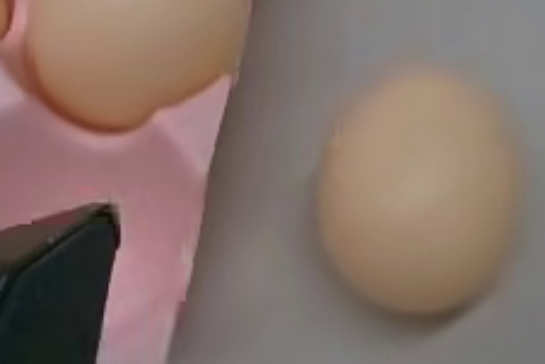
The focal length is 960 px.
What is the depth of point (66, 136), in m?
0.171
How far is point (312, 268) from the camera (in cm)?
18.0
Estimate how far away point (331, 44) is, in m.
0.213
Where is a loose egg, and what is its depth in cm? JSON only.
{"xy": [413, 191], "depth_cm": 15.7}
